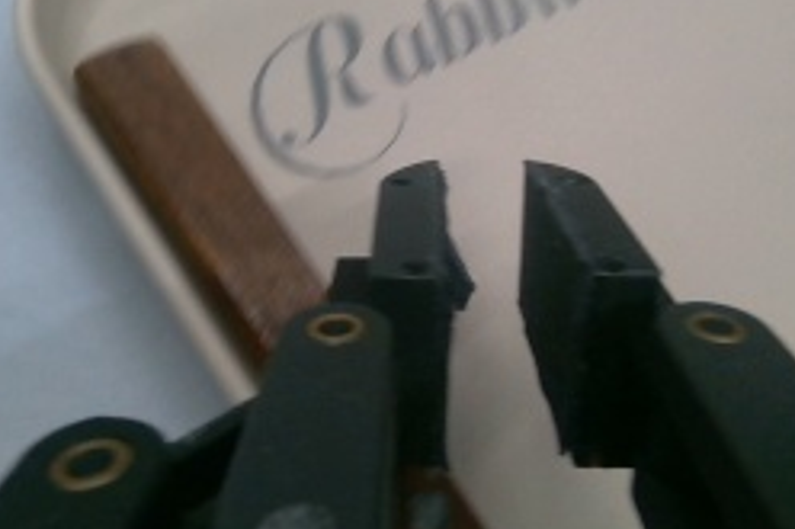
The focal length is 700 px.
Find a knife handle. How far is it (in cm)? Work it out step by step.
Position in the image: (187, 187)
Opposite edges: (158, 224), (244, 169)
Apparent size = √((244 - 158)² + (224 - 169)²) = 102 px
Real size ≈ 1.5 cm
Depth = focal length × real size / apparent size = 700 × 1.5 / 102 = 10.3 cm
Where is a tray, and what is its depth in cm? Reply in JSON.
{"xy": [770, 68], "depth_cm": 16.3}
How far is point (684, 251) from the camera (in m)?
0.135
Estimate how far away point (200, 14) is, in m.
0.134
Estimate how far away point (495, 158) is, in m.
0.135
